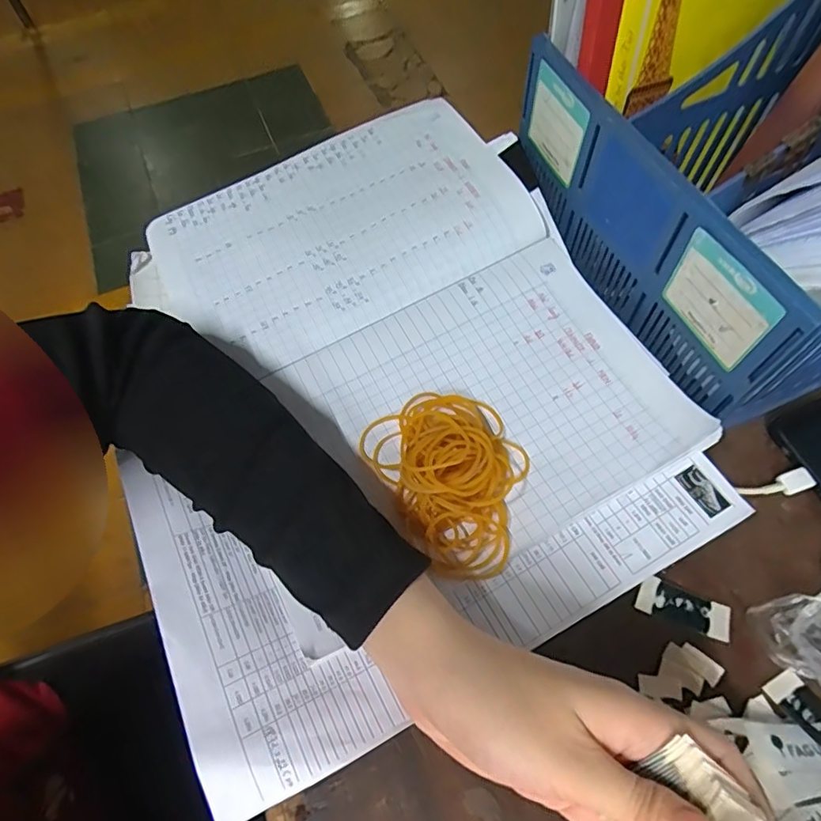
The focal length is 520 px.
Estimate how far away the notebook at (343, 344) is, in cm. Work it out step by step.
Opposite edges: (167, 655), (703, 410)
True span ~ 37.0 cm
Span in the image = sqrt((703 - 167)**2 + (655 - 410)**2) = 589 px
Depth = focal length * true span / span in the image = 520 * 37.0 / 589 = 32.7 cm
